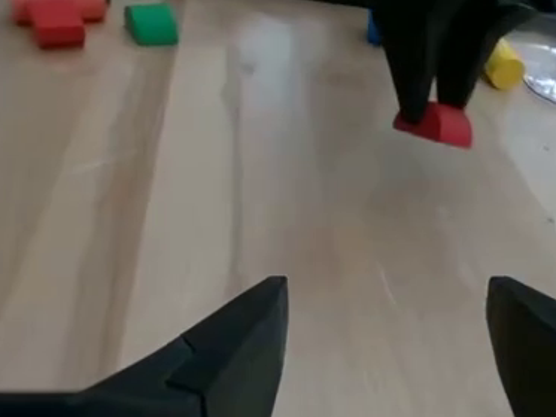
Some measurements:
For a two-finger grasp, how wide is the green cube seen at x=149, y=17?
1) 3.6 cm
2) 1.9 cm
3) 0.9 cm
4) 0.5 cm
1) 3.6 cm
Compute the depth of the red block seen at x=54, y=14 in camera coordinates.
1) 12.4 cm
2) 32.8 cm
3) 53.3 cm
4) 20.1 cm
2) 32.8 cm
